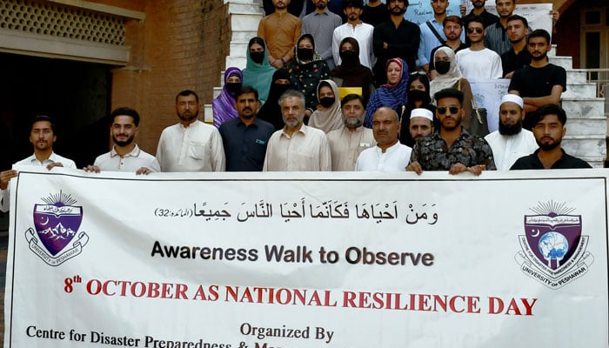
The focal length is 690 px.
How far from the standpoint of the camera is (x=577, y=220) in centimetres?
354

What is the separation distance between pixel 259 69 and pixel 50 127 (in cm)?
296

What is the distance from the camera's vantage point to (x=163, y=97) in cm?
1125

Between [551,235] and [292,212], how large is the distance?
1399 mm

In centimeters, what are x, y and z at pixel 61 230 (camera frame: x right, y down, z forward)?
(-147, 35, 418)

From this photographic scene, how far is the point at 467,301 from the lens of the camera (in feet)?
11.7

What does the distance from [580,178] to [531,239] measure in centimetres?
41

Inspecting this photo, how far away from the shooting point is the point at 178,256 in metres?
4.00

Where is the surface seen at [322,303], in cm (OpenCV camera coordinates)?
(10, 70, 374)

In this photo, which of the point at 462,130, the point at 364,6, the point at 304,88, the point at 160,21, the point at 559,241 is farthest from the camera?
the point at 160,21

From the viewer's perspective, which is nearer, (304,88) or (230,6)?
(304,88)

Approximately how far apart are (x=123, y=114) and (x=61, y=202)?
790 millimetres

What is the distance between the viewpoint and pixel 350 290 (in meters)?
3.72

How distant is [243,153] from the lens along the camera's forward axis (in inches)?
206

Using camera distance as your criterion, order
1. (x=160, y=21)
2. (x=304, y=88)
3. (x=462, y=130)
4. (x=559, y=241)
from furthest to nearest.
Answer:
(x=160, y=21), (x=304, y=88), (x=462, y=130), (x=559, y=241)

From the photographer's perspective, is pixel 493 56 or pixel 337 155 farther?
pixel 493 56

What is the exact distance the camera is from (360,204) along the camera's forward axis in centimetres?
388

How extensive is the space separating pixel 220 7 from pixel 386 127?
615cm

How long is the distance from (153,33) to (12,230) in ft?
25.2

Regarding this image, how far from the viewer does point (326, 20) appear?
795cm

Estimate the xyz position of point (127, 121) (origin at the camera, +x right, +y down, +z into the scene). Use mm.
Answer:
(-1205, -358, 4699)

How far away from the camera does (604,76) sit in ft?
46.0

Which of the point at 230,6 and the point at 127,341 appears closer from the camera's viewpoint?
the point at 127,341
